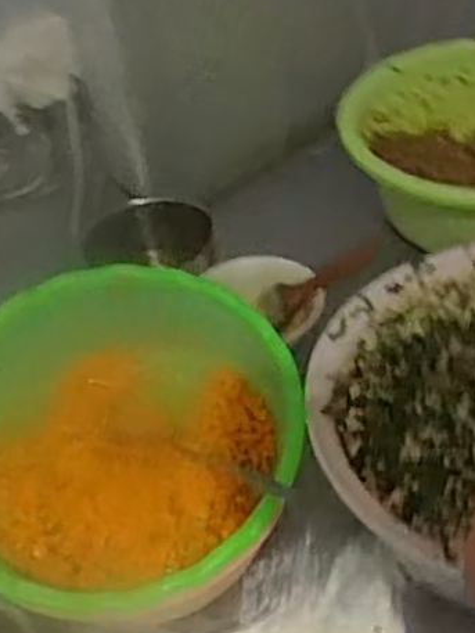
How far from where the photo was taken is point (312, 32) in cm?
143.8

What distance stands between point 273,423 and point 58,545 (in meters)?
0.20

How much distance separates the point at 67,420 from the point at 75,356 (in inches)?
2.27

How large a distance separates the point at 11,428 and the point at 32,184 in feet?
1.06

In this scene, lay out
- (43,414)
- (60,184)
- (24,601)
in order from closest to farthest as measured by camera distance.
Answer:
(24,601) < (43,414) < (60,184)

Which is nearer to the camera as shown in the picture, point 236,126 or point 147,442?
point 147,442

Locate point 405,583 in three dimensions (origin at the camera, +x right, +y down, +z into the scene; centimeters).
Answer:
(13.8, 22.2, 68.9)

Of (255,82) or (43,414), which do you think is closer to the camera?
(43,414)

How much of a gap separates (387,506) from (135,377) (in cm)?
27.9

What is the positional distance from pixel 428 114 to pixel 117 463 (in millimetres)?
674

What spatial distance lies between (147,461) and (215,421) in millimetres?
73

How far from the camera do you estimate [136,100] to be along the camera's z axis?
1343 mm

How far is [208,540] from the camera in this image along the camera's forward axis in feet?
2.19

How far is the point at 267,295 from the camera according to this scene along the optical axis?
0.94 metres

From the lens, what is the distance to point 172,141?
145.3cm

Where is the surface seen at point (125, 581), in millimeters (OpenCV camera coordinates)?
(-86, 202, 653)

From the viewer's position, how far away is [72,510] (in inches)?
27.02

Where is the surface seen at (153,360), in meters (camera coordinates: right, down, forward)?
(-0.076, 0.040, 0.780)

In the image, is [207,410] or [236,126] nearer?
[207,410]

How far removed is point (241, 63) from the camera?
4.607 feet

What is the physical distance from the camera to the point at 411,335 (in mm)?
702

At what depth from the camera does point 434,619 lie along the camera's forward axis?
660 mm

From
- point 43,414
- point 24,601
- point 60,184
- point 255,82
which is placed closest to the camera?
point 24,601
